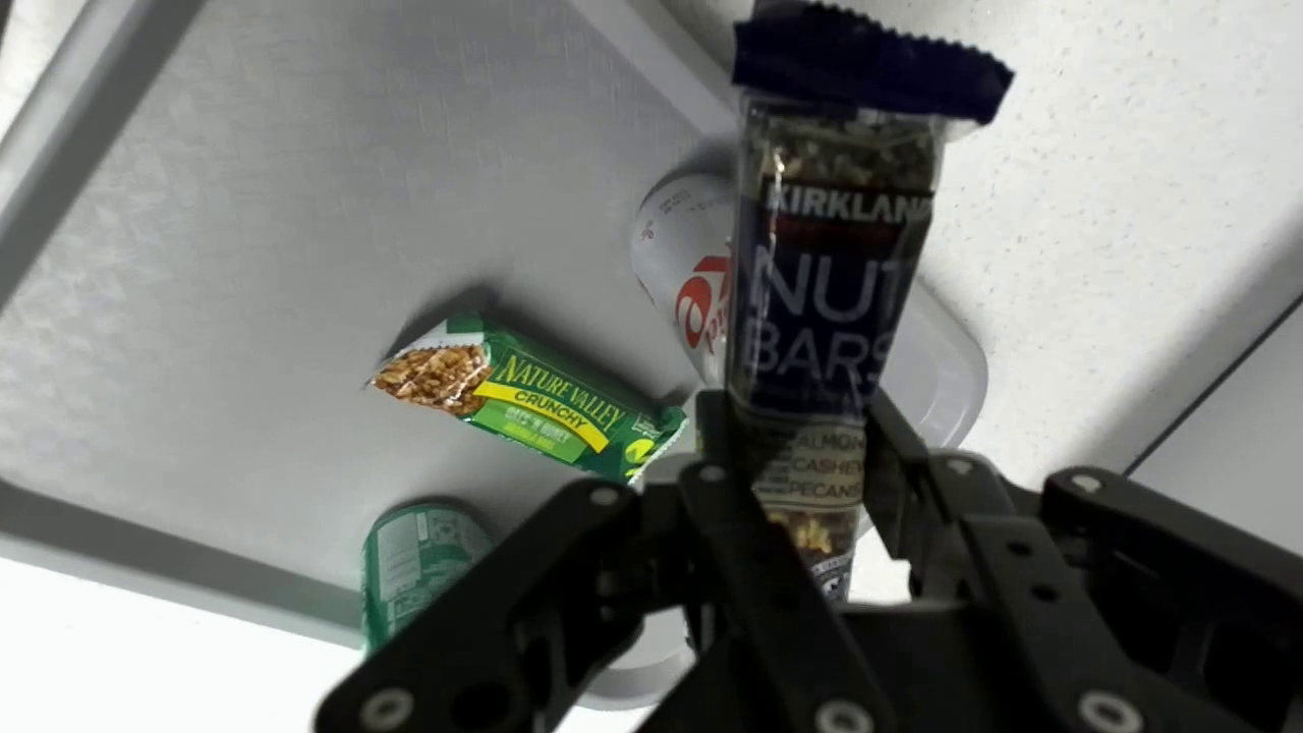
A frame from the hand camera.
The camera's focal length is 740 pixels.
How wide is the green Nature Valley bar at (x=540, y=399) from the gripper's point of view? 4.4 centimeters
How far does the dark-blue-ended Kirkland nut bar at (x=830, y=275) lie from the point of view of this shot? 12.9 centimeters
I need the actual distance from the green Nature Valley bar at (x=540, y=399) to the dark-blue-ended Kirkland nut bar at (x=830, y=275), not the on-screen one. 19.4 centimeters
